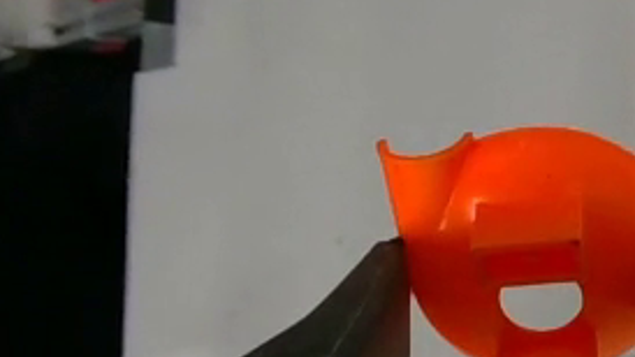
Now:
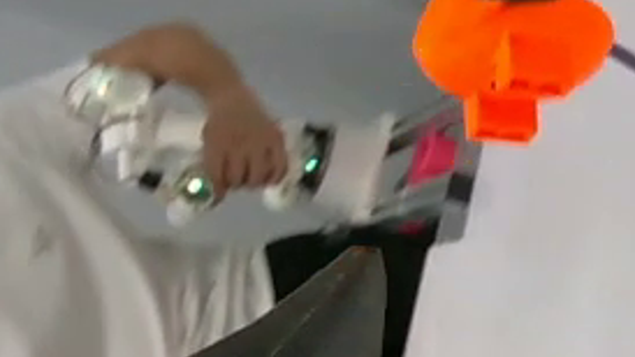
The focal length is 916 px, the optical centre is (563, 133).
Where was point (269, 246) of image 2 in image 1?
out of view
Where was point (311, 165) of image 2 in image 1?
out of view
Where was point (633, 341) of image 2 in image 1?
hidden
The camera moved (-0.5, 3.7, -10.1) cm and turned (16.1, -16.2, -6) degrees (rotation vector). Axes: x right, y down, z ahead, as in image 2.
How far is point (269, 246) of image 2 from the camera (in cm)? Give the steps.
Same point in image 1: out of view, so can't triangulate
Depth ≈ 118.0 cm
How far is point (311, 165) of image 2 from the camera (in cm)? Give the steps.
Same point in image 1: out of view, so can't triangulate
Depth ≈ 113.8 cm
